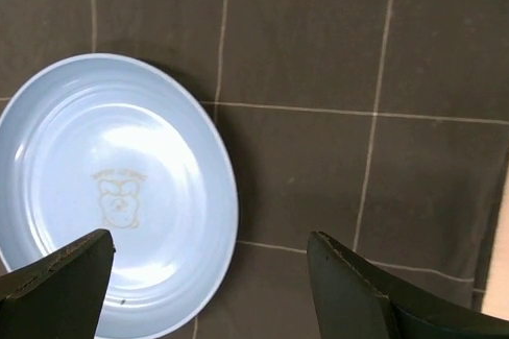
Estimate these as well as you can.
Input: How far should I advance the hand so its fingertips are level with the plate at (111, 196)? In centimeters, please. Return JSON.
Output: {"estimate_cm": 10.8}
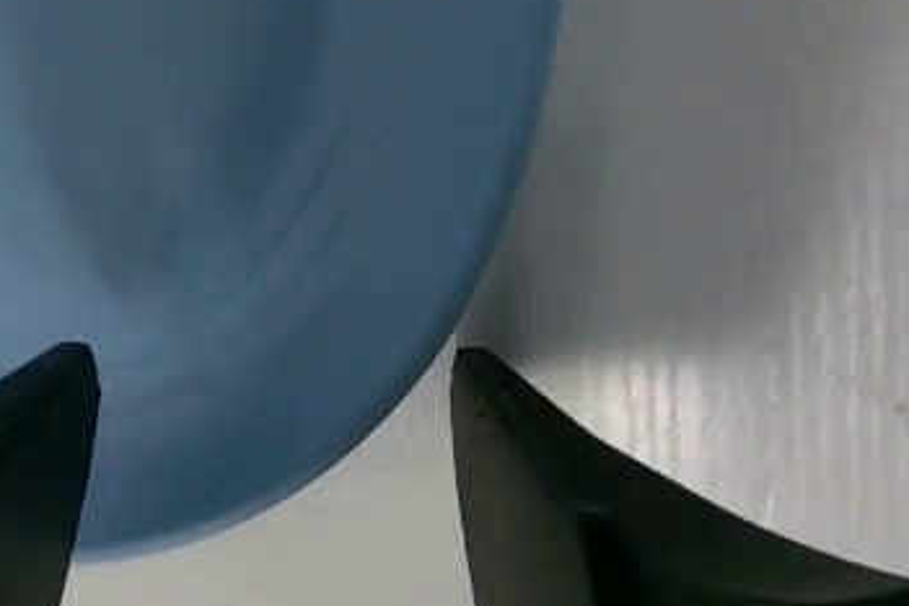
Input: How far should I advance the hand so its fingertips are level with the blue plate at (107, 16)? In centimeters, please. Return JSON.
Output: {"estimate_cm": 3.3}
